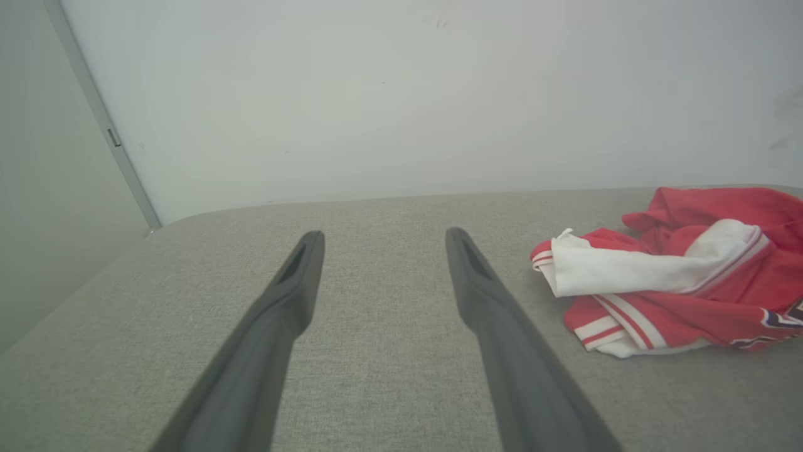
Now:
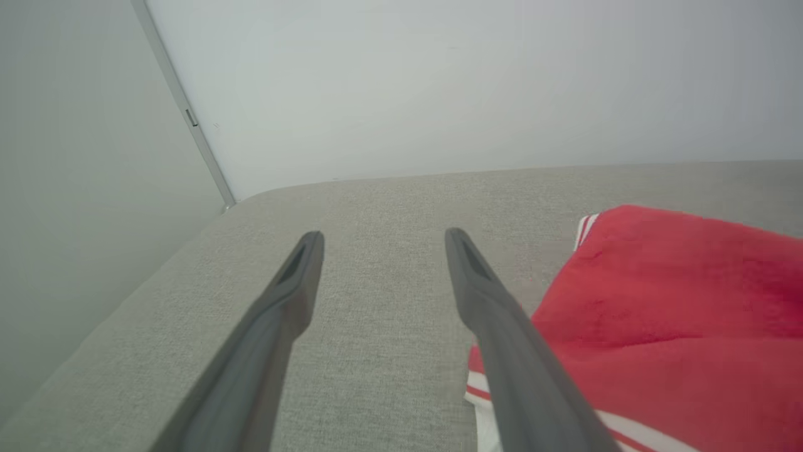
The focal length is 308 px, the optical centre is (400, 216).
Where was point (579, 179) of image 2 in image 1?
[489, 206]
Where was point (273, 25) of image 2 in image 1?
[205, 50]
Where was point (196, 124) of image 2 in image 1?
[118, 144]
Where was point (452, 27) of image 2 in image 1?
[382, 64]
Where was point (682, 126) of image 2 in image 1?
[583, 158]
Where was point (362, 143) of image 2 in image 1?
[298, 167]
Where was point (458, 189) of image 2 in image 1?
[383, 214]
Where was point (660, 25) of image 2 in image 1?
[560, 72]
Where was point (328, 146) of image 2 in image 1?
[263, 170]
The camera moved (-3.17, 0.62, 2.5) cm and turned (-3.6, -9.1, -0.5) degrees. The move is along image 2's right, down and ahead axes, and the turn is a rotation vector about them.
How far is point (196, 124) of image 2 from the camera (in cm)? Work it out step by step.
In image 1: (118, 144)
Lens distortion: too large to triangulate
Depth ~ 65.3 cm
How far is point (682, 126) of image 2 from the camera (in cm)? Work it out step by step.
In image 1: (583, 158)
Lens distortion: too large to triangulate
Depth ~ 53.1 cm
